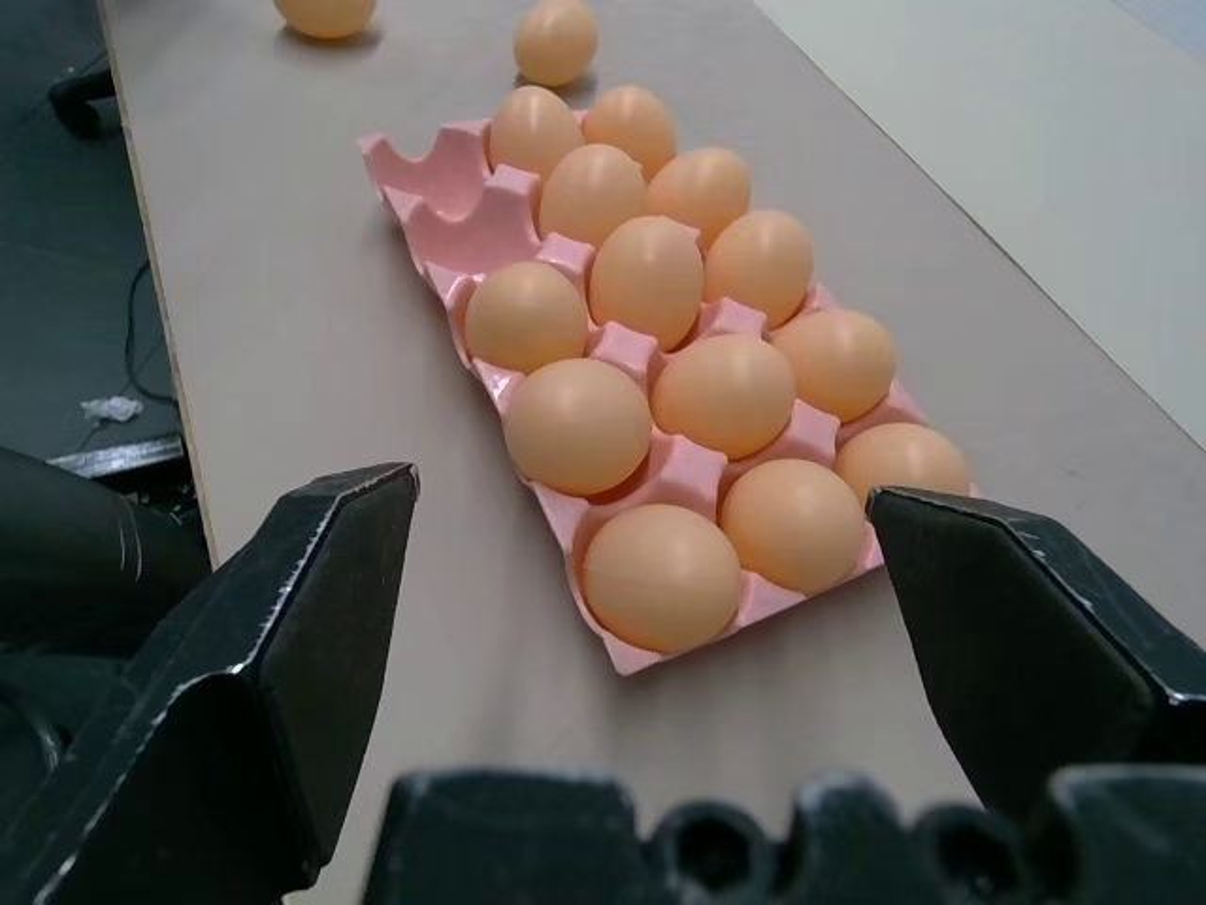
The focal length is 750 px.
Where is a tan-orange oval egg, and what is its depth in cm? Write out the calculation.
Pixel: (660, 566)
Edge pixels: (583, 579), (741, 579)
Size in pixels = 741 - 583 = 158 px
Physical size ≈ 4.1 cm
Distance from the camera = focal length * physical size / size in pixels = 750 * 4.1 / 158 = 19.5 cm
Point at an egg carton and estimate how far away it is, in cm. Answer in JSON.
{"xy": [466, 217], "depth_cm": 28.0}
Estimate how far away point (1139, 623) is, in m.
0.063
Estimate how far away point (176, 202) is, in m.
0.293
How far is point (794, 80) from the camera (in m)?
0.443
